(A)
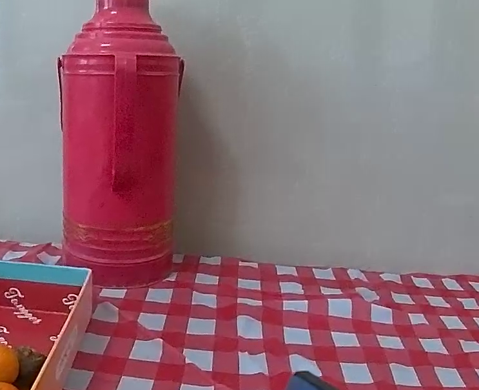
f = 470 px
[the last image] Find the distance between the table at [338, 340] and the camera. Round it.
51 cm
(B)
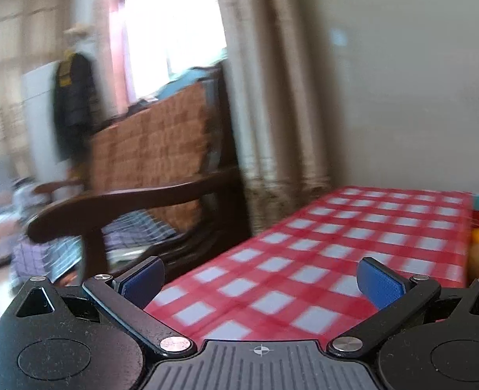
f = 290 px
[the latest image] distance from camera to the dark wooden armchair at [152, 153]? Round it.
111 cm
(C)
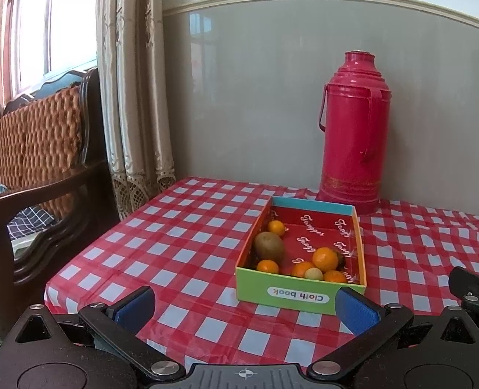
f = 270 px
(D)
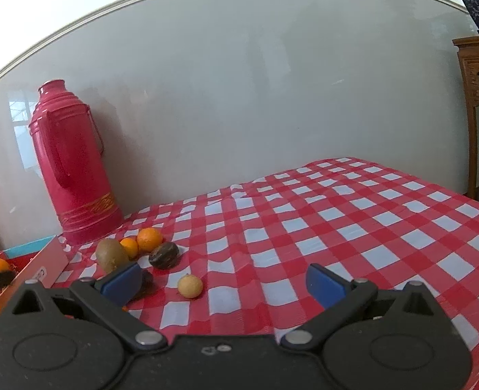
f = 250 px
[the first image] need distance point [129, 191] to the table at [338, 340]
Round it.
30 cm
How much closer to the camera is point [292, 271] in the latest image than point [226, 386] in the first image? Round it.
16 cm
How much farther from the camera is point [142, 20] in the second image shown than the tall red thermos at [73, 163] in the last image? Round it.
108 cm
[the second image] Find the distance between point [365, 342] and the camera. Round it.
6 cm
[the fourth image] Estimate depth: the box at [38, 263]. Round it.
29 cm
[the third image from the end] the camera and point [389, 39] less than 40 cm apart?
No
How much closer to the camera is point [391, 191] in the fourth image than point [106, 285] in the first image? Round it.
21 cm
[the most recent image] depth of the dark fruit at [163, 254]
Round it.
30 cm
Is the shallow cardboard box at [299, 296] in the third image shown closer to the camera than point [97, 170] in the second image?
Yes
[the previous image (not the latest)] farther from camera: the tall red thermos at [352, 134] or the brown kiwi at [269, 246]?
The tall red thermos
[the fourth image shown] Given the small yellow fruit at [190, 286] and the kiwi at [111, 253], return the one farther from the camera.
The kiwi
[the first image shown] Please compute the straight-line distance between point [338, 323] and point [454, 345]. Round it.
15 cm
